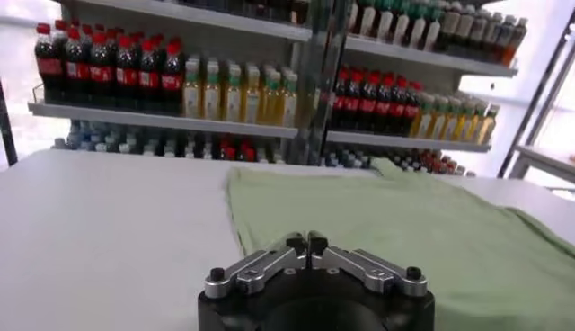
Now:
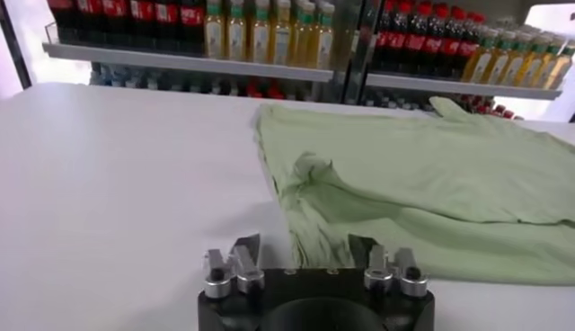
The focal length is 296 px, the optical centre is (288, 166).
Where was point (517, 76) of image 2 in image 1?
[454, 133]
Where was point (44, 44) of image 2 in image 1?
[30, 104]
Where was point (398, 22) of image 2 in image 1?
[352, 89]
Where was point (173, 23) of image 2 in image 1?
[154, 88]
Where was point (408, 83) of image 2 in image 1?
[363, 139]
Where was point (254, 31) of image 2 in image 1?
[228, 94]
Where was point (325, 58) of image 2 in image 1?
[291, 118]
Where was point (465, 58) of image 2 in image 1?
[410, 118]
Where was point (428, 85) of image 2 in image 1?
[381, 141]
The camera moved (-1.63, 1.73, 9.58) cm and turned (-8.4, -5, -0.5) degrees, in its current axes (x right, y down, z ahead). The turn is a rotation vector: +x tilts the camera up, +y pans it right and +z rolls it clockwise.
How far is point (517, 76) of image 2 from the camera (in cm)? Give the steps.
In image 1: (454, 133)
Lens distortion: small
Without the rotation = (454, 133) rotated by (8.4, 5, 0.5) degrees = (496, 86)
Shift in x = 496 - 517 = -21 px
Pixels from centre = 496 - 288 = 208 px
Depth = (focal length * move right - pixels from centre * move ahead) / shift = (296 * (-1.63) - 208 * 9.58) / (-21) = (-482.48 - 1992.64) / (-21) = -2475.12 / (-21) = 117.9 cm
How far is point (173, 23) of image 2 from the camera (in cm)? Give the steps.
In image 1: (154, 88)
Lens distortion: small
Without the rotation = (154, 88) rotated by (8.4, 5, 0.5) degrees = (179, 42)
Shift in y = 42 - 23 = 19 px
Pixels from centre = 42 - 166 = -124 px
Depth = (focal length * move down - pixels from centre * move ahead) / shift = (296 * 1.73 - (-124) * 9.58) / 19 = (512.08 - (-1187.92)) / 19 = 1700 / 19 = 89.5 cm
